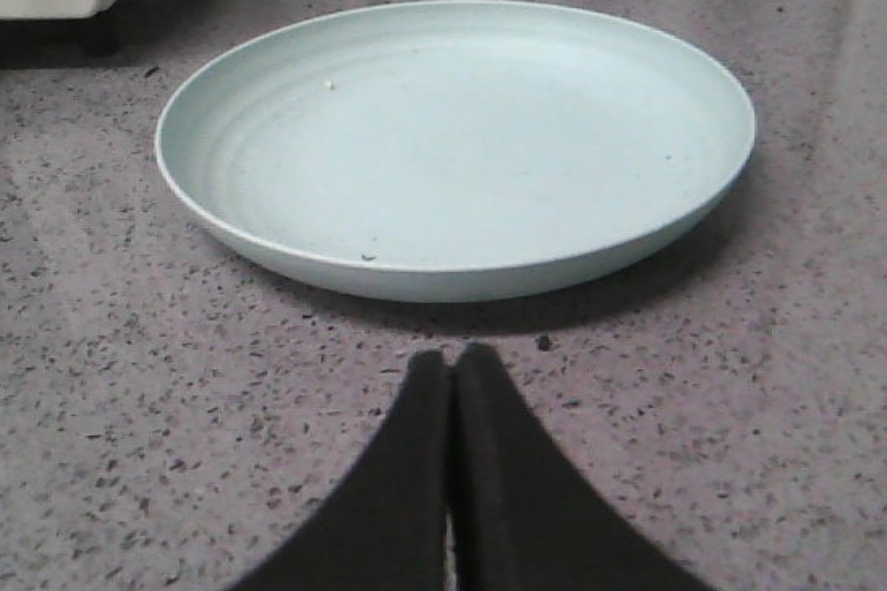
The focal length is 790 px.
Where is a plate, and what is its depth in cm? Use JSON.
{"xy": [429, 151], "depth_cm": 29.1}
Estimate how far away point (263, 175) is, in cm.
27.8
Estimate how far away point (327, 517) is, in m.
0.073
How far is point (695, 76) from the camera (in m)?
0.298
